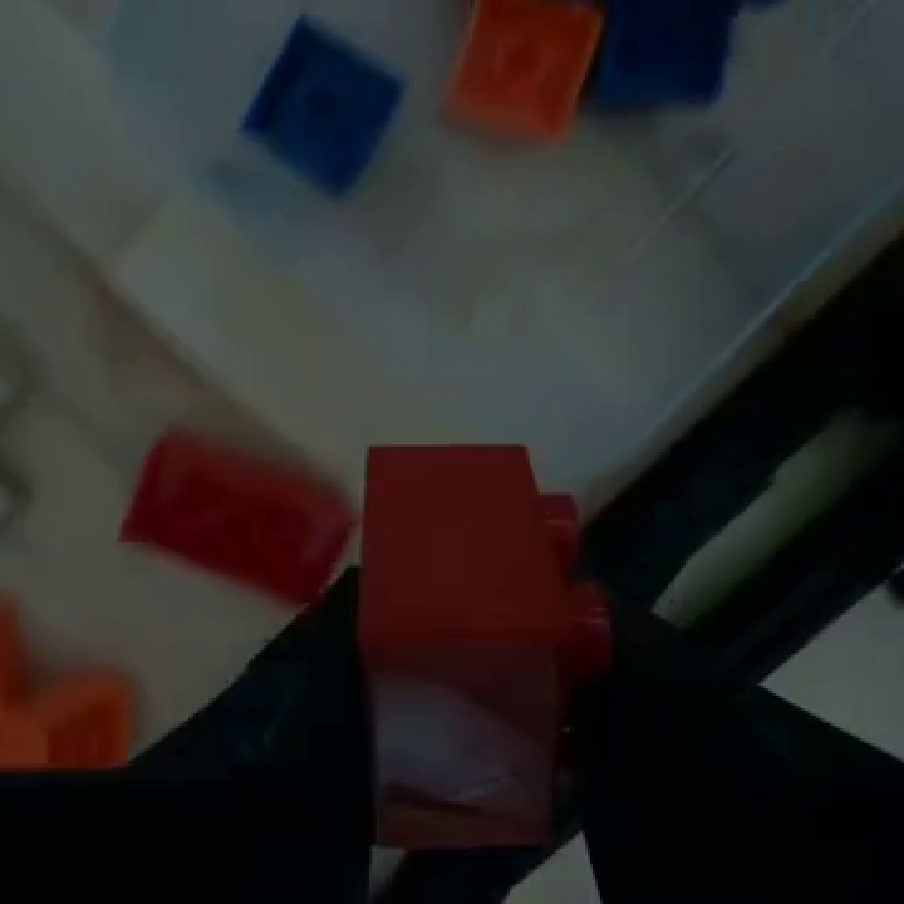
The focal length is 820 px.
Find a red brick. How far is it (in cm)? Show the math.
Position in the image: (460, 591)
Endpoints: (360, 646), (561, 646)
Size in pixels = 561 - 360 = 201 px
True size ≈ 2.0 cm
Depth = focal length × true size / size in pixels = 820 × 2.0 / 201 = 8.2 cm
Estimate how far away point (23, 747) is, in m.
0.25
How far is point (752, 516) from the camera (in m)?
0.27
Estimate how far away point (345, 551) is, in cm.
25.1
